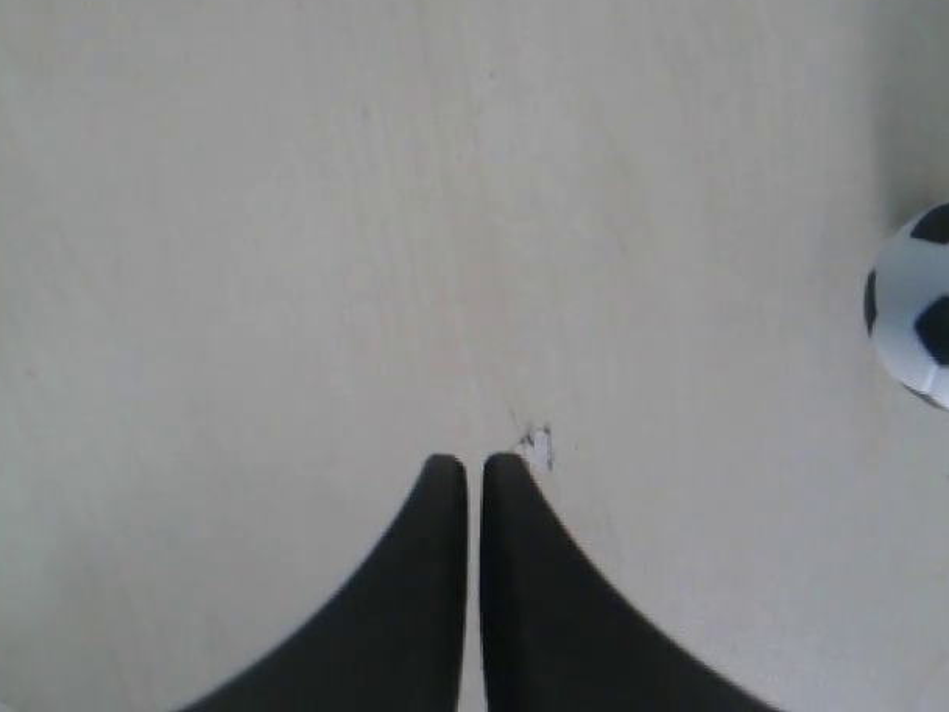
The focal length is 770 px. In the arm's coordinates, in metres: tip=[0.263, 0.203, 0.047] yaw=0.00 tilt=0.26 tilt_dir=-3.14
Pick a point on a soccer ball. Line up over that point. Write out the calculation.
Soccer ball: pixel (921, 290)
Where the gripper would land: (530, 378)
Error right in the image ≈ 0.061 m
Error up in the image ≈ 0.036 m
Image right, in the arm's axes = (cos(yaw), sin(yaw)) = (cos(0.00), sin(0.00)) = (1.000, 0.000)
Image up, in the arm's axes = (-sin(yaw), cos(yaw)) = (0.000, 1.000)
Move = error right * image right + error up * image up = 0.061 * (1.000, 0.000) + 0.036 * (0.000, 1.000) = (0.061, 0.036) m
New position = tip + move = (0.263, 0.203) + (0.061, 0.036) = (0.324, 0.239) m
Length of the move = sqrt(0.061^2 + 0.036^2) = 0.071 m
Already lined up (within 0.02 m)? 0.071 >= 0.02, so no
